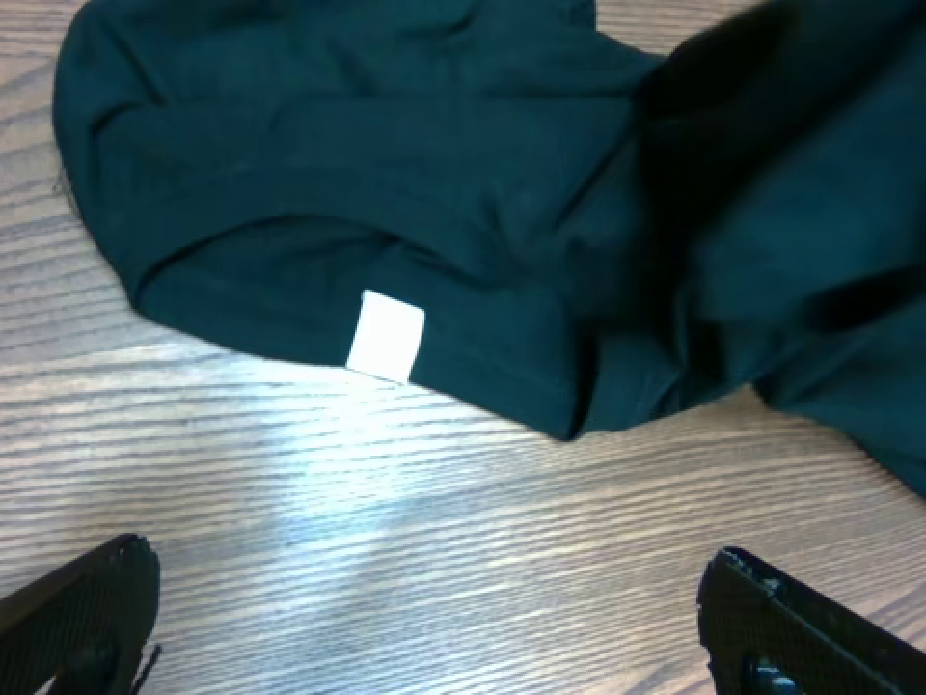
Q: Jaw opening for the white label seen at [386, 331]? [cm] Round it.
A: Approximately 3 centimetres.
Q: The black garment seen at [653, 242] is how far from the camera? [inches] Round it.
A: Approximately 12 inches.
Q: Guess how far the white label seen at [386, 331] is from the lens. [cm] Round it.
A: Approximately 26 centimetres.
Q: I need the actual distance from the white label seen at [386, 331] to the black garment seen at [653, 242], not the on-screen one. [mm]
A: Approximately 136 millimetres.
